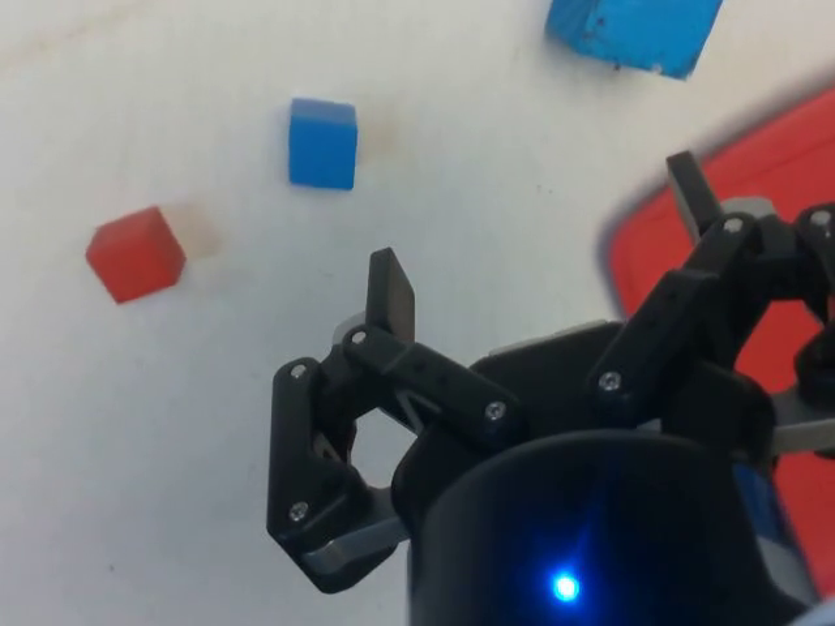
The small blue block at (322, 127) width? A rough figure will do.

Around 3 cm, I'd say.

